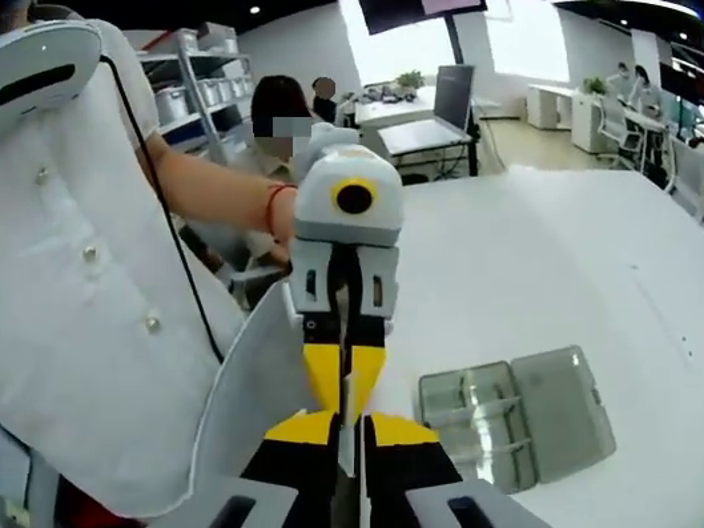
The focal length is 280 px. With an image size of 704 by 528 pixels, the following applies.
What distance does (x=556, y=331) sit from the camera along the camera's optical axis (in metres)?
0.336

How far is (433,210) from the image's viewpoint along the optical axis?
2.204 feet

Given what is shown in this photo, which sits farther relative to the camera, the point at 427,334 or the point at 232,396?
the point at 427,334

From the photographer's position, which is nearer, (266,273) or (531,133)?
(266,273)

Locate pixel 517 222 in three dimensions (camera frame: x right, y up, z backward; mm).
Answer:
(375, 101, -560)

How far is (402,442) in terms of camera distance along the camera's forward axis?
0.076 m

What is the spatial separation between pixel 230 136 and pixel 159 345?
2422 millimetres

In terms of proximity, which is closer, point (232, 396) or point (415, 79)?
point (232, 396)

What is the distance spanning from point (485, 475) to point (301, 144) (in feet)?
1.217

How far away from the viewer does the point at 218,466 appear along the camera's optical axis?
0.189m

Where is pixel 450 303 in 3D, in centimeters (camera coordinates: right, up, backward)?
(16.2, -6.4, -43.8)

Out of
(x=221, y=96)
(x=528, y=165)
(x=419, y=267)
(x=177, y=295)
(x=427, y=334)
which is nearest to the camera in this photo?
(x=177, y=295)

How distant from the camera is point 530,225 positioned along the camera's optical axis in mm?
541

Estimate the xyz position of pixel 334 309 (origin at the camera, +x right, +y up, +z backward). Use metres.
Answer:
(-0.011, -0.030, -0.184)

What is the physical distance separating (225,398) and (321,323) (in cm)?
16.5

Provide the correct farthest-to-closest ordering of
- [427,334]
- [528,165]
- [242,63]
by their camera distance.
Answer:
[242,63], [528,165], [427,334]

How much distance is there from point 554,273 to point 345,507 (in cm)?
50.3

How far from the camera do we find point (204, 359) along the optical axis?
24.0cm

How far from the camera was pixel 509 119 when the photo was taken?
156.41 inches

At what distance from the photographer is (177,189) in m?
0.324

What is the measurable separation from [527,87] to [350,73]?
302.0 centimetres

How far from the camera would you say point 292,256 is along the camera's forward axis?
0.195 metres

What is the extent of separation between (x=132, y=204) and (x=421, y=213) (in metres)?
0.607
